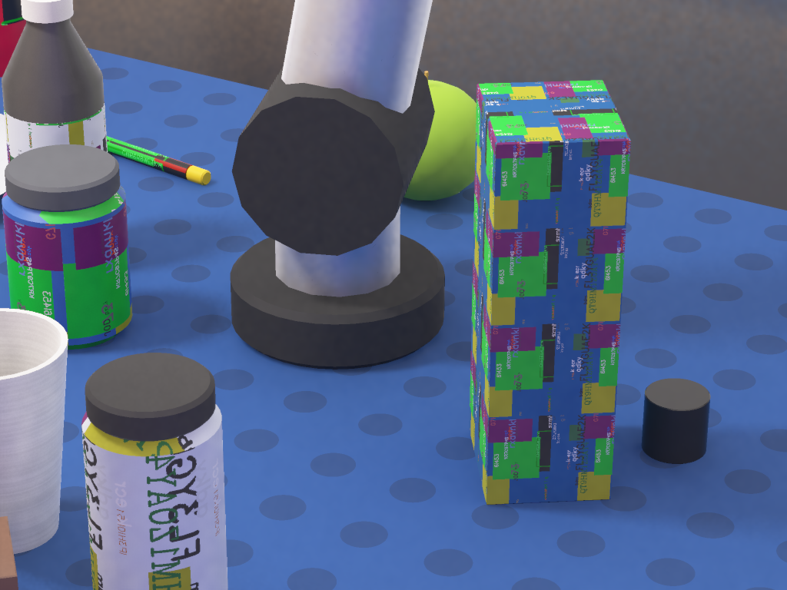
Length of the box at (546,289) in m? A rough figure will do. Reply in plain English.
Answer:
It comes to about 0.21 m.
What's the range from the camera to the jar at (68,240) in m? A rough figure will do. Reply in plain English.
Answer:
Somewhere near 1.26 m.
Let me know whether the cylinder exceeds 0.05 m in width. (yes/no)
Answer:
No.
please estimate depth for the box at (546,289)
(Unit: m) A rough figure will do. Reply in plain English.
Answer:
About 1.09 m from the camera.
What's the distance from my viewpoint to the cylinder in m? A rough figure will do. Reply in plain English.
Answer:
It's 1.17 m away.
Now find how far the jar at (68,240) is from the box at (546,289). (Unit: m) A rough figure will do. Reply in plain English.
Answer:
About 0.31 m apart.
